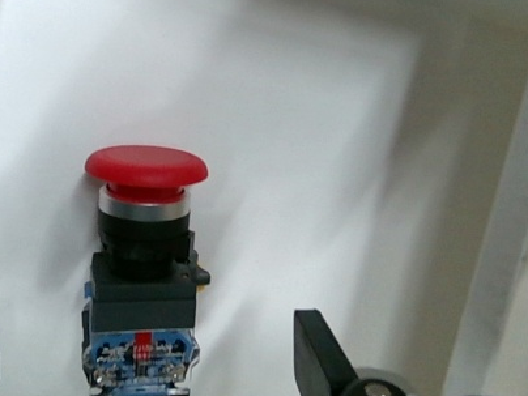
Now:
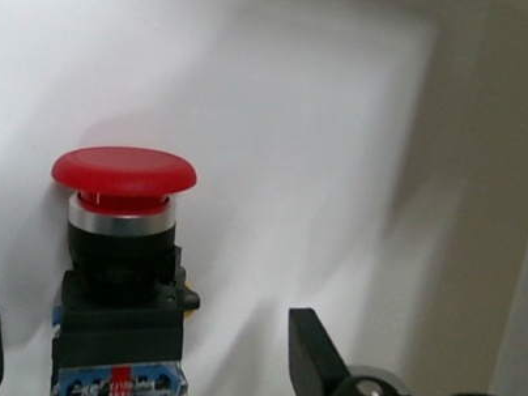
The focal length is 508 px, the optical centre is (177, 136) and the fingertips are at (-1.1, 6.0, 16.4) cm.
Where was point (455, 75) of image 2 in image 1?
[438, 80]
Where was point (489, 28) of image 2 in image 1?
[469, 38]
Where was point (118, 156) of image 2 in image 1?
[140, 153]
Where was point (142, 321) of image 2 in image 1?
[161, 294]
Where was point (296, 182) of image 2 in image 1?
[294, 175]
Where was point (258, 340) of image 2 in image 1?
[261, 308]
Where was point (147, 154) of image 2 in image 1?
[165, 152]
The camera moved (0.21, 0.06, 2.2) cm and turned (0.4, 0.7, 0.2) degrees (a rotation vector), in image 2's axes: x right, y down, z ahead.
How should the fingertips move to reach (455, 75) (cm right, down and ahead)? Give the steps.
Same point in image 1: (438, 80)
Lens distortion: small
Without the rotation = (438, 80) rotated by (-0.4, -0.7, -0.2) degrees = (430, 83)
Shift in x = 430 - 455 = -25 px
Pixels from centre = 430 - 177 = 253 px
Depth = (focal length * move right - pixels from centre * move ahead) / shift = (508 * 0.21 - 253 * 2.2) / (-25) = (106.68 - 556.6) / (-25) = -449.92 / (-25) = 18.0 cm
Right of the camera = (x - centre x) * depth / focal length = (455 - 177) * 18.0 / 508 = 9.9 cm
Down from the camera = (y - centre y) * depth / focal length = (75 - 136) * 18.0 / 508 = -2.2 cm
From the fingertips = (right, down, depth) - fingertips = (9.9, -2.2, 18.0) - (-1.1, 6.0, 16.4) = (11.0, -8.2, 1.6) cm
Between the fingers? no
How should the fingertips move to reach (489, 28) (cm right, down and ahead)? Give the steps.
Same point in image 1: (469, 38)
Lens distortion: small
Without the rotation = (469, 38) rotated by (-0.4, -0.7, -0.2) degrees = (460, 41)
Shift in x = 460 - 489 = -29 px
Pixels from centre = 460 - 177 = 283 px
Depth = (focal length * move right - pixels from centre * move ahead) / shift = (508 * 0.21 - 283 * 2.2) / (-29) = (106.68 - 622.6) / (-29) = -515.92 / (-29) = 17.8 cm
Right of the camera ≈ 11.1 cm
Down from the camera ≈ -3.9 cm
From the fingertips = (right, down, depth) - fingertips = (11.1, -3.9, 17.8) - (-1.1, 6.0, 16.4) = (12.2, -9.9, 1.4) cm
Between the fingers? no
